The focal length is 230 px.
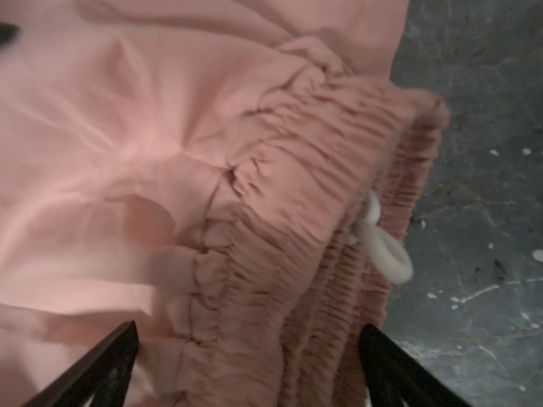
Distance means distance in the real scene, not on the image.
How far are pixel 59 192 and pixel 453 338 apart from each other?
194 millimetres

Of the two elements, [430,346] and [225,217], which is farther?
[430,346]

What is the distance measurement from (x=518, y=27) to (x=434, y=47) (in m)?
0.036

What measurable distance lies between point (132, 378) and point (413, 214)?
141 millimetres

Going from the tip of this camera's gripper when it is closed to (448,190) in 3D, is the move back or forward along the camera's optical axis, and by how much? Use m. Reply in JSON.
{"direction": "forward", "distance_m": 0.028}

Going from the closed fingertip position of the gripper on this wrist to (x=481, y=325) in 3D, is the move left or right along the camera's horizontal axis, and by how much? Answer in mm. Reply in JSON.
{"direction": "right", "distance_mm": 110}

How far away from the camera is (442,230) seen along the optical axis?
0.122 meters

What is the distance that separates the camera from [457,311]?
0.397 feet

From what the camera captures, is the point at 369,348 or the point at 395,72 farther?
the point at 395,72

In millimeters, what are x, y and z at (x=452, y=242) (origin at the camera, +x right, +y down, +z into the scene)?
(88, 18, 122)

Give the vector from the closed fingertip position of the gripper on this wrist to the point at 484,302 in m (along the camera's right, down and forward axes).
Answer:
(0.112, -0.006, 0.027)

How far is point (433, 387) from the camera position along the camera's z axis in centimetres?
6.8

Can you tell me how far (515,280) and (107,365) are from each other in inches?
6.87

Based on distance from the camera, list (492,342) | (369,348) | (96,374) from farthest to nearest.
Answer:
(492,342) → (369,348) → (96,374)

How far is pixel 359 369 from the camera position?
0.292 feet

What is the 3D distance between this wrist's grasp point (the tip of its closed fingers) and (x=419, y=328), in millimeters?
88

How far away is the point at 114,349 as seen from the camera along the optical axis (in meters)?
0.071

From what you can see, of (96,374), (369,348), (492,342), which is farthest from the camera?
(492,342)

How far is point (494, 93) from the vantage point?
0.122 m

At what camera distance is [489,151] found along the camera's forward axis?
0.122 metres

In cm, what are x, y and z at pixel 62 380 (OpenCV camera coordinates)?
(-5.7, 4.5, 5.7)

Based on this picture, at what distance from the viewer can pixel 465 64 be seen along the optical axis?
123mm

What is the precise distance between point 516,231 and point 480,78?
0.071 metres

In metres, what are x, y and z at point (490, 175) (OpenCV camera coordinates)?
(0.105, -0.013, 0.121)

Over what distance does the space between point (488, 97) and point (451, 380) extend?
0.427 feet

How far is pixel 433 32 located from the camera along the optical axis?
0.124m

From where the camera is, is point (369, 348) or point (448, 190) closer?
point (369, 348)
